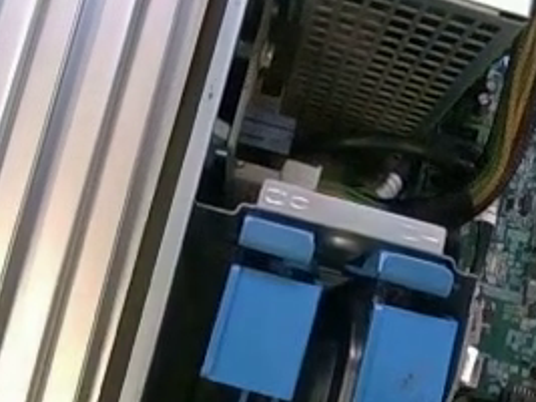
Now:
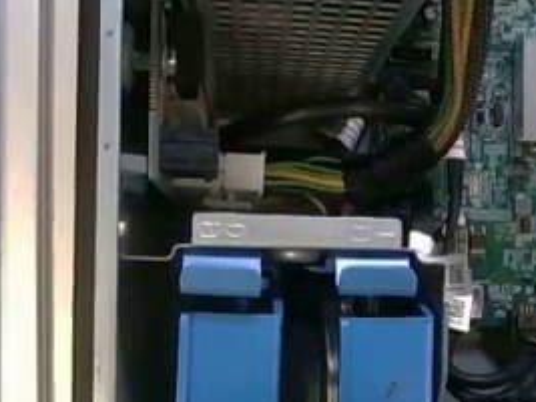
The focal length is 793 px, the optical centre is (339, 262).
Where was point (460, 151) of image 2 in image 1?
[492, 218]
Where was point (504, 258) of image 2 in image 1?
[508, 337]
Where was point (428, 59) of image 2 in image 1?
[474, 137]
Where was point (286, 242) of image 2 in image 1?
[341, 224]
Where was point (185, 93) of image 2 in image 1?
[269, 89]
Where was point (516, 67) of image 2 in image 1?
out of view
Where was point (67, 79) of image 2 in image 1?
[140, 86]
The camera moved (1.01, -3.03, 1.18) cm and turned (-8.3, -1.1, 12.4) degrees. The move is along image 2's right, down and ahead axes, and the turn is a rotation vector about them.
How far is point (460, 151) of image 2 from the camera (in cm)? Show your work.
Match in image 1: (492, 218)
Lens distortion: small
With the camera's turn undone = (492, 218) rotated by (8.3, 1.1, -12.4) degrees = (485, 67)
Shift in y = 67 - 151 = -84 px
Pixels from centre = 67 - 262 = -195 px
Depth = (focal length * move down - pixels from centre * move ahead) / shift = (793 * (-3.03) - (-195) * 1.18) / (-84) = (-2402.79 - (-230.1)) / (-84) = -2172.69 / (-84) = 25.9 cm
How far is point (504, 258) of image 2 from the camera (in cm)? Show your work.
Match in image 1: (508, 337)
Lens distortion: small
With the camera's turn undone = (508, 337) rotated by (8.3, 1.1, -12.4) degrees = (524, 183)
Shift in y = 183 - 258 = -75 px
Pixels from centre = 183 - 262 = -79 px
Depth = (focal length * move down - pixels from centre * move ahead) / shift = (793 * (-3.03) - (-79) * 1.18) / (-75) = (-2402.79 - (-93.22)) / (-75) = -2309.57 / (-75) = 30.8 cm
